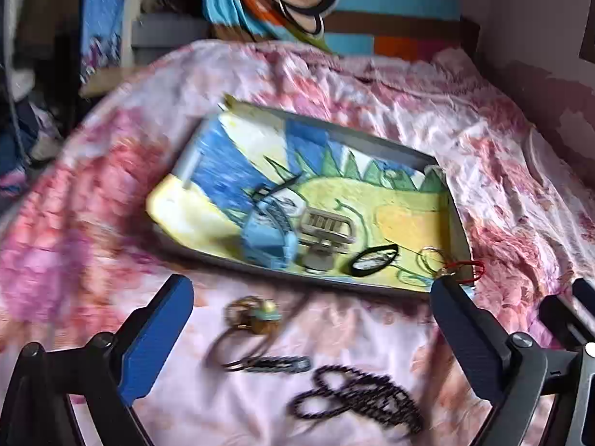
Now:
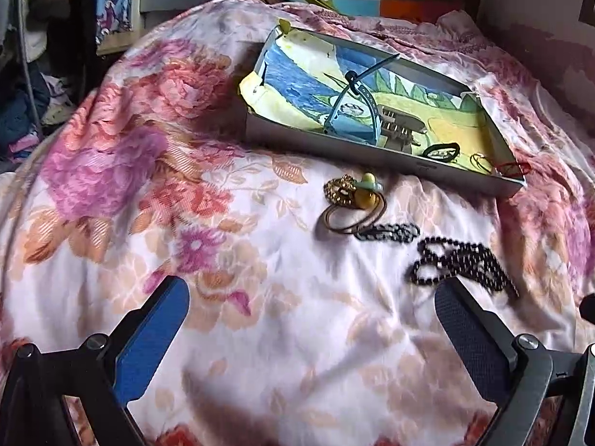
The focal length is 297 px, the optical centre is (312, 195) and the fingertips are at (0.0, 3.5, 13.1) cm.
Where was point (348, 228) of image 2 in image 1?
[233, 363]
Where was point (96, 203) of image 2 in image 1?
[34, 309]
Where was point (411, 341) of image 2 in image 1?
out of view
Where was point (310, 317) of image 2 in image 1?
[180, 437]
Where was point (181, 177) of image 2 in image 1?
[92, 299]
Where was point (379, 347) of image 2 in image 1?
out of view
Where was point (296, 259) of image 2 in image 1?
[177, 389]
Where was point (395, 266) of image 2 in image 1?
[278, 397]
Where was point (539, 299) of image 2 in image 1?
[441, 438]
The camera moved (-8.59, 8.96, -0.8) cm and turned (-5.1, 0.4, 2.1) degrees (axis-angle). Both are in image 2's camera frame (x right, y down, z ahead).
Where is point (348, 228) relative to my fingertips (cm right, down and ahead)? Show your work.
In image 1: (233, 363)
Lens distortion: too large to triangulate
Depth by eye ≈ 22.6 cm
Right of the camera = (x − centre x) × depth / focal length = (348 − 312) × 22.6 / 297 = 2.7 cm
Down from the camera = (y − centre y) × depth / focal length = (228 − 195) × 22.6 / 297 = 2.5 cm
From the fingertips = (right, down, depth) − fingertips = (2.7, 2.5, 22.6) − (0.0, 3.5, 13.1) = (2.7, -1.0, 9.5) cm
Between the fingers? no
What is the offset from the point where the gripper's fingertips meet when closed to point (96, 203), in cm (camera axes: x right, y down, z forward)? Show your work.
In image 1: (34, 309)
Lens distortion: too large to triangulate
Depth by eye ≈ 17.6 cm
Right of the camera ≈ -15.8 cm
Down from the camera ≈ 0.6 cm
From the fingertips = (right, down, depth) − fingertips = (-15.8, 0.6, 17.6) − (0.0, 3.5, 13.1) = (-15.8, -2.9, 4.5) cm
Between the fingers? no
